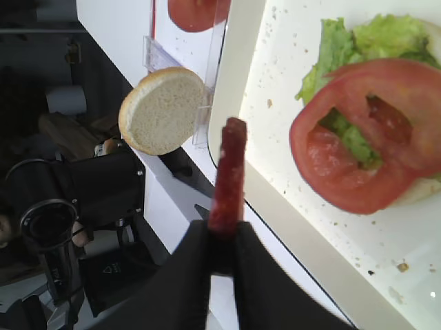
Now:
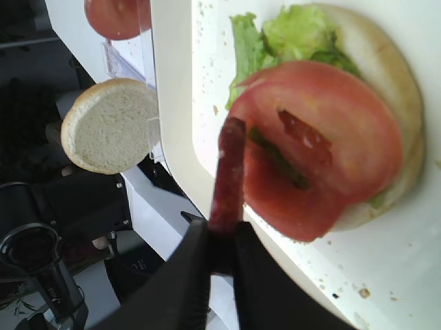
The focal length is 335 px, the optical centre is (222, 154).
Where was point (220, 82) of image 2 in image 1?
[281, 78]
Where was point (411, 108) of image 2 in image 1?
out of view
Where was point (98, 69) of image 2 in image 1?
[130, 62]
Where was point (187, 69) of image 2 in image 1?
[246, 65]
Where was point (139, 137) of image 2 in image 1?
[183, 124]
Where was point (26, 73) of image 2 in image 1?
[20, 62]
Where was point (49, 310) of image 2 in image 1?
[46, 292]
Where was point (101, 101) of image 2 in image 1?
[162, 85]
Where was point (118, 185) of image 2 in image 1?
[138, 173]
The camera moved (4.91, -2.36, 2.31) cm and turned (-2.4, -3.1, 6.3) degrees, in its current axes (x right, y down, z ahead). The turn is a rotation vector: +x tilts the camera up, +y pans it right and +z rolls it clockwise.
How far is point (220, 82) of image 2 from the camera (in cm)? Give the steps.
Same point in image 1: (281, 78)
Lens distortion: small
Corrected for the turn = (281, 78) rotated by (2.4, 3.1, -6.3) degrees = (291, 55)
Disparity in x = 291 − 220 = 71 px
Pixels from centre = 291 − 222 = 69 px
Depth = (focal length × move right − pixels from centre × move ahead) / disparity = (335 × 4.91 − 69 × 2.31) / 71 = (1644.85 − 159.39) / 71 = 1485.46 / 71 = 20.9 cm
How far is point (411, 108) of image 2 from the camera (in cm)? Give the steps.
Same point in image 1: out of view, so can't triangulate
Depth ≈ 10.6 cm
